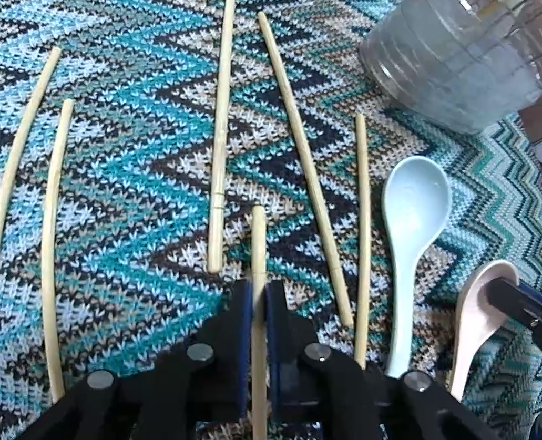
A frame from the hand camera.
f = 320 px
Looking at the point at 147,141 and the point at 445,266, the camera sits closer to the point at 147,141.
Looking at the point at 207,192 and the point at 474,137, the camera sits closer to the point at 207,192.
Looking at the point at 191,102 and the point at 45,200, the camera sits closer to the point at 45,200.
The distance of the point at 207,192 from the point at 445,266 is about sixteen centimetres.
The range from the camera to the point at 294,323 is ten centimetres.
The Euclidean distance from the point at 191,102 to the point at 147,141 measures three centimetres.
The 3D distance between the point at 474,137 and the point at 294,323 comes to twenty-seven centimetres.
